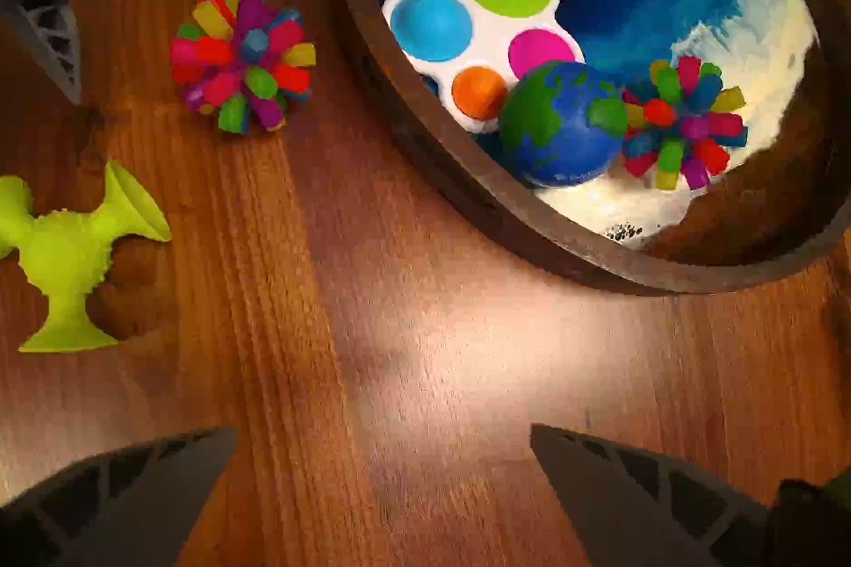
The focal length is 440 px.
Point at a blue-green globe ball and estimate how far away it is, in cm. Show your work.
Pixel: (553, 149)
Endpoints: (556, 60), (562, 186)
Size in pixels = sqrt((562 - 556)**2 + (186 - 60)**2) = 126 px
Actual size ~ 6.0 cm
Depth = focal length * actual size / size in pixels = 440 * 6.0 / 126 = 21.0 cm
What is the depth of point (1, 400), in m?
0.237
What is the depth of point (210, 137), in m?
0.251
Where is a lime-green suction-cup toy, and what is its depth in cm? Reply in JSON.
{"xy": [65, 248], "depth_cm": 20.4}
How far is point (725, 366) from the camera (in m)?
0.275
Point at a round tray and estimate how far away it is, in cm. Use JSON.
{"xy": [781, 208], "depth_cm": 26.6}
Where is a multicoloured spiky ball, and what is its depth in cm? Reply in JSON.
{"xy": [681, 121], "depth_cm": 20.4}
